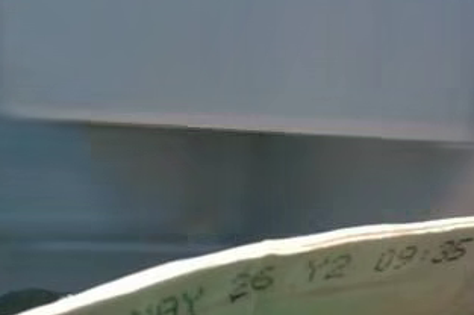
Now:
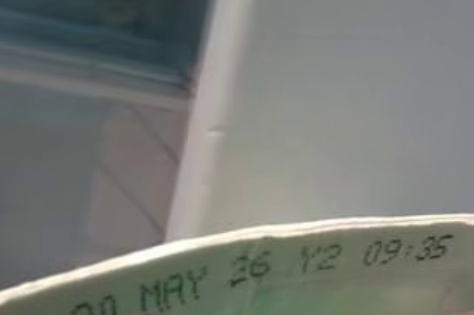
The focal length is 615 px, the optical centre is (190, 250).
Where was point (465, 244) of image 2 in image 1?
on the gripper
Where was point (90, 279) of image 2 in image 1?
moved
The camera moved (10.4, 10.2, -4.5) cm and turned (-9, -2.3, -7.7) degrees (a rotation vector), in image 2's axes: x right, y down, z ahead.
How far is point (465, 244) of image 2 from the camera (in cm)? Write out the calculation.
In image 1: it moves with the camera, so can't triangulate
Depth by eye ≈ 7.0 cm
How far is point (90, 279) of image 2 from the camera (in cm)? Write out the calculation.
In image 1: it moved, so can't triangulate
Depth by eye ≈ 5.6 cm
